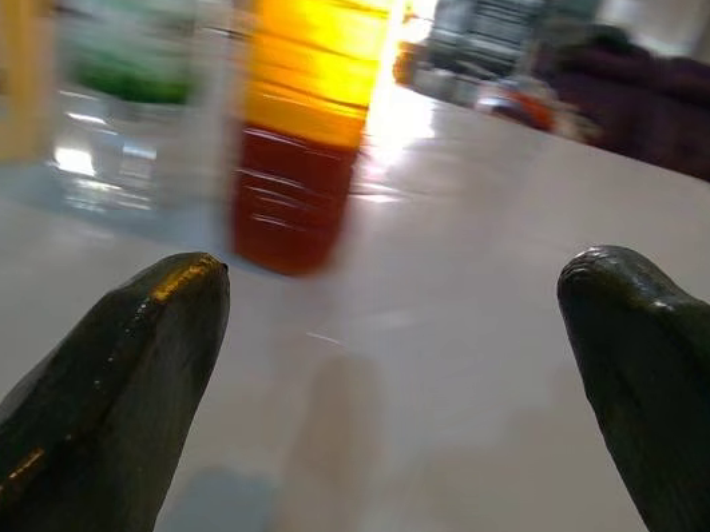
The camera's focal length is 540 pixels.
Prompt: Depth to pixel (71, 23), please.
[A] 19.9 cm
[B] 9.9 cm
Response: A

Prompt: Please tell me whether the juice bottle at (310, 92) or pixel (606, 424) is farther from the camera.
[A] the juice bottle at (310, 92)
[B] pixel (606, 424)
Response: A

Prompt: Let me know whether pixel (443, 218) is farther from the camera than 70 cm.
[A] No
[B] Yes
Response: A

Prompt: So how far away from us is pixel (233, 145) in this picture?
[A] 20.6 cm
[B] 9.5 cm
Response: A

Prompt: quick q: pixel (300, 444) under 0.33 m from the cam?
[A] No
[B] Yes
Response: B

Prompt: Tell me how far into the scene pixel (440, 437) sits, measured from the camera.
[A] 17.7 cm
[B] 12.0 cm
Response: A

